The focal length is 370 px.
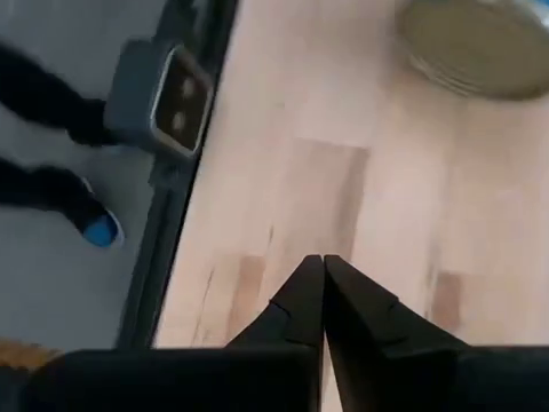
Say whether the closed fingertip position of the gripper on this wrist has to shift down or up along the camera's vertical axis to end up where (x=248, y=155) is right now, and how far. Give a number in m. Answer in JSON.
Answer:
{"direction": "up", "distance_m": 0.048}

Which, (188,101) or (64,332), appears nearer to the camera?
(188,101)

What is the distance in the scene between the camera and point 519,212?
180 mm

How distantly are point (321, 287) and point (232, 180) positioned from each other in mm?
137

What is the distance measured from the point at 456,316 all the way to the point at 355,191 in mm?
79

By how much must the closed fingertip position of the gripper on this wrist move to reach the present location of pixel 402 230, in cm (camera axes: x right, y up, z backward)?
(5.0, 0.6, -8.1)

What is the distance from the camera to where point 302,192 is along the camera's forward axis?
0.202m

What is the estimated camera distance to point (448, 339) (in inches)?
2.40

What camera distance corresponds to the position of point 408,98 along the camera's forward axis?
0.655ft

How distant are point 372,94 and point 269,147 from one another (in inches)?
2.51

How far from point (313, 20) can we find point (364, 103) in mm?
60

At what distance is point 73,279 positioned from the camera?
1098mm

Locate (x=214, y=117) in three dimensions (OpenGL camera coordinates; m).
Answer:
(-0.034, 0.051, -0.219)

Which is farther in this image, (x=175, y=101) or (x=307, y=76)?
(x=307, y=76)

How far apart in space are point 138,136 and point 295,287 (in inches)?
4.80

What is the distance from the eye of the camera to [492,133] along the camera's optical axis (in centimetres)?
18.9

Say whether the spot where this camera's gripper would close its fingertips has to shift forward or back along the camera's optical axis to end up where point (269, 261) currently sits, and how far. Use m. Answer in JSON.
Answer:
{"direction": "forward", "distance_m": 0.091}

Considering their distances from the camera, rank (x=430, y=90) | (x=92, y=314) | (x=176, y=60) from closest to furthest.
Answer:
(x=176, y=60)
(x=430, y=90)
(x=92, y=314)

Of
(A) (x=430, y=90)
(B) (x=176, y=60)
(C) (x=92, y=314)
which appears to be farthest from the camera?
(C) (x=92, y=314)

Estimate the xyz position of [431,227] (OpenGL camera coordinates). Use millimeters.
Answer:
(80, -11, -187)

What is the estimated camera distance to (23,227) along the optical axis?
1.149 metres

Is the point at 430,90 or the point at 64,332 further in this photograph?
the point at 64,332

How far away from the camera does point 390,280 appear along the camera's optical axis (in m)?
0.187

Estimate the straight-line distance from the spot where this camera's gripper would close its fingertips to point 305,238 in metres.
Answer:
0.090

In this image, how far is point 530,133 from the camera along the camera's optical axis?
185 millimetres

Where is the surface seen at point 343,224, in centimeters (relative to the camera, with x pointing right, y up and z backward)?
(3.7, -1.0, -19.5)

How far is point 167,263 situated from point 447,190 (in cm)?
15.5
